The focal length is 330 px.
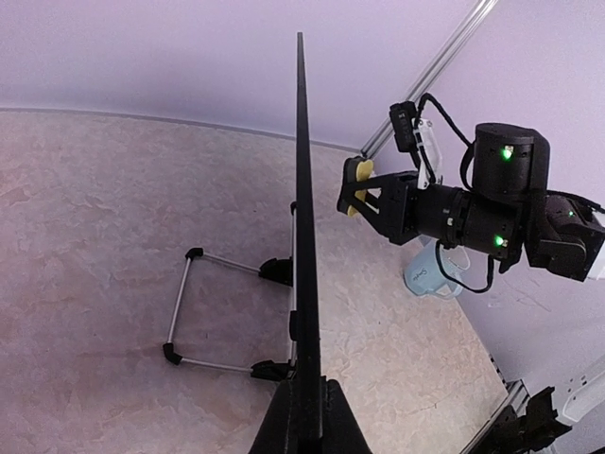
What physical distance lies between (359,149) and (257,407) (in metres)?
0.78

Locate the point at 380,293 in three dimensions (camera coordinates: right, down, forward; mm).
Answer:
(132, 114, 558)

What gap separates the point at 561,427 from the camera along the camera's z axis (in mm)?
335

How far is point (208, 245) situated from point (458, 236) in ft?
1.02

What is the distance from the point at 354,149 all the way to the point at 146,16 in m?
0.65

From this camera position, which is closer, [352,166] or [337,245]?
[352,166]

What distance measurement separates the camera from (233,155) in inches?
23.53

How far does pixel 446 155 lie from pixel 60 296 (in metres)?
0.83

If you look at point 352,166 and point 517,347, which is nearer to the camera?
point 352,166

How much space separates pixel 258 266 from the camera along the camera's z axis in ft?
1.51

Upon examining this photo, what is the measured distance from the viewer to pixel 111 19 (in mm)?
392

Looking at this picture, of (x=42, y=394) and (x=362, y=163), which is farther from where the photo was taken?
(x=362, y=163)

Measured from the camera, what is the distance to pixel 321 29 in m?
0.58

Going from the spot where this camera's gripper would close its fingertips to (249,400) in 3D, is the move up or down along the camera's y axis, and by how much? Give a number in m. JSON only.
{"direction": "down", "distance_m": 0.138}

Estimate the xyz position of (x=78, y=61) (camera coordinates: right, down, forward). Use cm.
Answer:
(-37.3, -27.5, 41.9)

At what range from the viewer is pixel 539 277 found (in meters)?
0.59

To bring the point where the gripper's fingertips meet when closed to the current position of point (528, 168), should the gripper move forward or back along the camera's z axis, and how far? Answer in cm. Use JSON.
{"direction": "forward", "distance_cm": 15.0}

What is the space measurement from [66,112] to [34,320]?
0.38m

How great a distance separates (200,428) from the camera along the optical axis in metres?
0.28

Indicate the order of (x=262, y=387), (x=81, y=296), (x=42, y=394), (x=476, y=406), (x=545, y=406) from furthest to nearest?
(x=476, y=406)
(x=545, y=406)
(x=262, y=387)
(x=81, y=296)
(x=42, y=394)

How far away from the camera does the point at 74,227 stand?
1.124 feet

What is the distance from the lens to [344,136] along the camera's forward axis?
0.87 meters

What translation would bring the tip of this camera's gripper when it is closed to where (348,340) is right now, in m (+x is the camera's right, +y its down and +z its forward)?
(0.062, 0.110, 0.359)

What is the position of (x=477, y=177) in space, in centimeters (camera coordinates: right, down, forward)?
(16.2, -4.7, 27.9)

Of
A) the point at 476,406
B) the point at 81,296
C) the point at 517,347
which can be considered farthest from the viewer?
the point at 517,347

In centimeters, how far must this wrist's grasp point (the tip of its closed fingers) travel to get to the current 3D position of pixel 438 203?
26.5

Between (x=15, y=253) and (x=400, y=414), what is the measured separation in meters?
0.53
